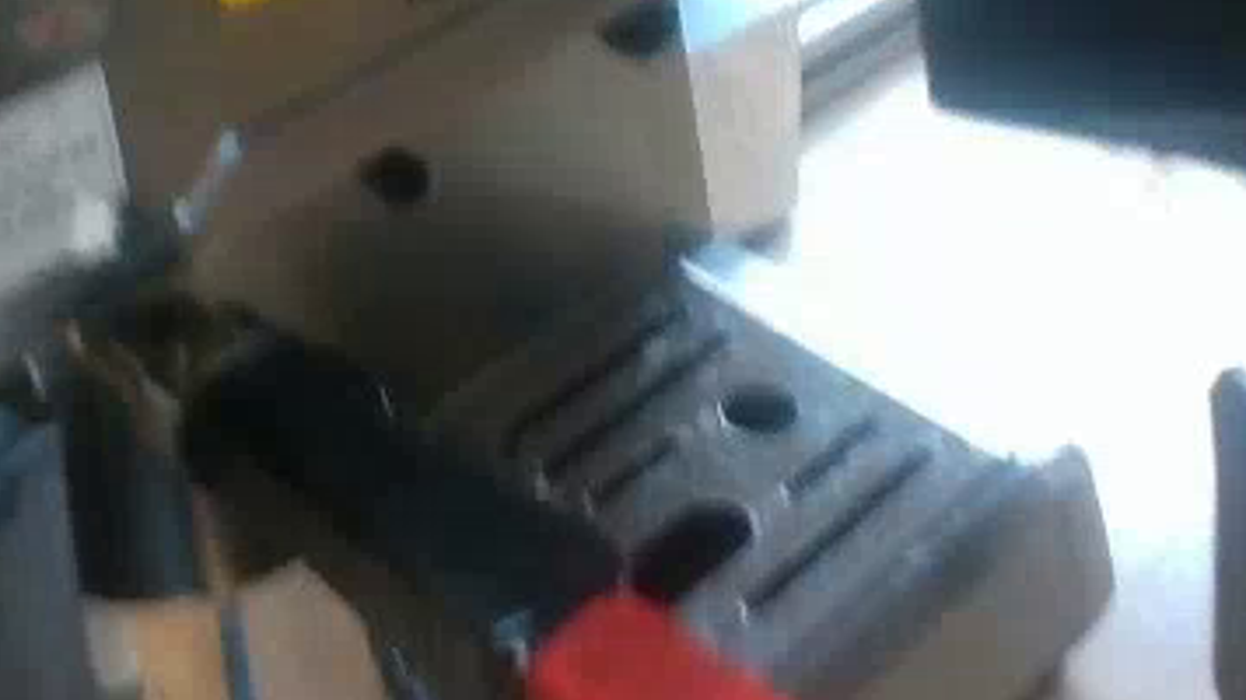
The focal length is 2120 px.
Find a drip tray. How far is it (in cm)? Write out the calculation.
Position in the image: (911, 575)
Opposite edges: (564, 329), (1059, 659)
Size in pixels = √((1059 - 564)² + (659 - 329)²) = 595 px
True size ≈ 14.2 cm
Distance from the camera = focal length × true size / size in pixels = 2120 × 14.2 / 595 = 50.6 cm
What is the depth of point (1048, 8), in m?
0.247
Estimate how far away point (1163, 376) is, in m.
0.603
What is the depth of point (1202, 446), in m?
0.579
